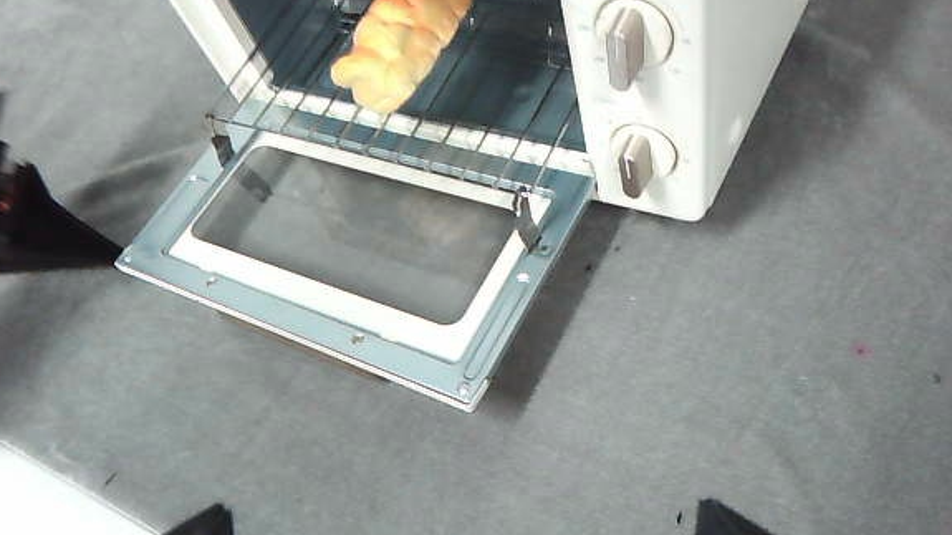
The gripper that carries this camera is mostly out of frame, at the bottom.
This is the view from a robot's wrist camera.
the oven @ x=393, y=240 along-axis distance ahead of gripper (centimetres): 42
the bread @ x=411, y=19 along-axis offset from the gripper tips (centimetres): 39
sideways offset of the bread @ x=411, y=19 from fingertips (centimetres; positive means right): -3
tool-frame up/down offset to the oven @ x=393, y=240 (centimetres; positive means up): -5
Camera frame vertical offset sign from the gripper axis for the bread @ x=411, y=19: up
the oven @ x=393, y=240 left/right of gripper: left
